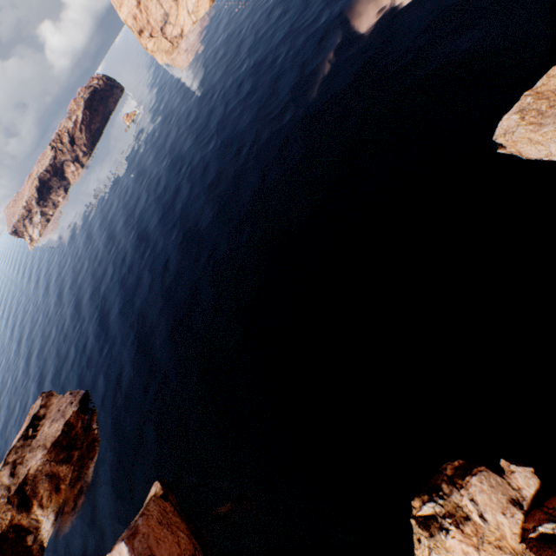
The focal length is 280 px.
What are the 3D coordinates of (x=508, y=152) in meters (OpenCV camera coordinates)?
(18.05, -9.82, 21.75)

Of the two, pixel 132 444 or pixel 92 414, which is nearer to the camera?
pixel 132 444

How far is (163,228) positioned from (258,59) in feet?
130

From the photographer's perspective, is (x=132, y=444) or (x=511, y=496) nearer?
(x=511, y=496)

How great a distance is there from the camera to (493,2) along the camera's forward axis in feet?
90.5

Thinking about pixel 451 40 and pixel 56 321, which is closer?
pixel 451 40

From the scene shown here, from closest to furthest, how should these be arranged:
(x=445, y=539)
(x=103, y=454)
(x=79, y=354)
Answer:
(x=445, y=539) < (x=103, y=454) < (x=79, y=354)

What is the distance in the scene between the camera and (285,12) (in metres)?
57.2

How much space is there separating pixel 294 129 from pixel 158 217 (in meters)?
34.9

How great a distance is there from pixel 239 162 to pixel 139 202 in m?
37.0

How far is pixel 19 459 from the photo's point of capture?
45.2m

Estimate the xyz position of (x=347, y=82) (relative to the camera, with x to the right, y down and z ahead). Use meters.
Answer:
(9.18, -25.91, 36.94)

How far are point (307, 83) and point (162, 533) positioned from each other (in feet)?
185

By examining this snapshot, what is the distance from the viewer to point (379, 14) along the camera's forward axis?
38.0 m

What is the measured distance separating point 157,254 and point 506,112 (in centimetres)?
5279

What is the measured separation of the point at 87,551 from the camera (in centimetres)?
3544

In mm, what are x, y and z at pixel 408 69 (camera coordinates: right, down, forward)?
(14661, -23428, 31172)

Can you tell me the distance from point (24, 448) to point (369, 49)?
81204mm

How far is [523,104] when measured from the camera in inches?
816

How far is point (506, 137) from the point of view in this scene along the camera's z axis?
21453mm

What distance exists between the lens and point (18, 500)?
135 ft

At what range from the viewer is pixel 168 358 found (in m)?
39.4

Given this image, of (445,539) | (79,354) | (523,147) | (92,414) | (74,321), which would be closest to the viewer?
(445,539)
